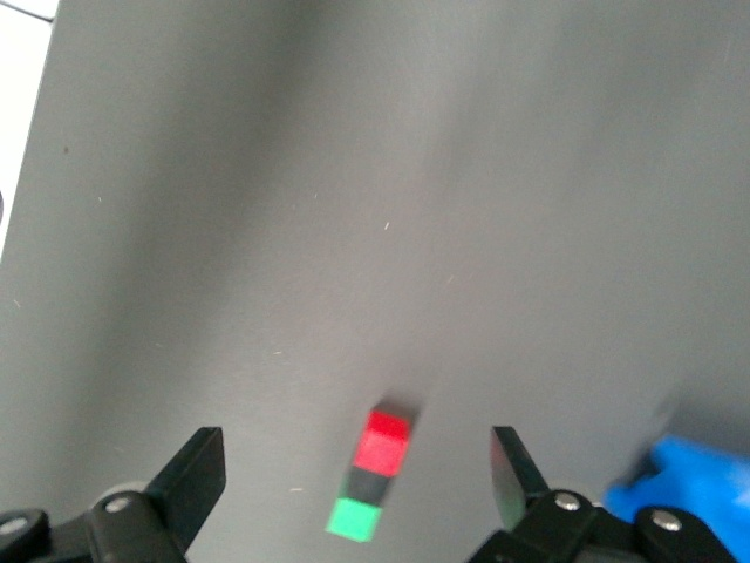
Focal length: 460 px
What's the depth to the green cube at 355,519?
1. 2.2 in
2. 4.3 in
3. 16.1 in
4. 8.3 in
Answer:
3.
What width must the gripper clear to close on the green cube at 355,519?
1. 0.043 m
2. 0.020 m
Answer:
1.
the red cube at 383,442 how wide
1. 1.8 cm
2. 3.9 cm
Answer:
2.
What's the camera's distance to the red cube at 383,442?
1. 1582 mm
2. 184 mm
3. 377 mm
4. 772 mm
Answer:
3.
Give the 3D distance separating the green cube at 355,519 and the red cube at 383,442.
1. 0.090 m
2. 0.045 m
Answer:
1.
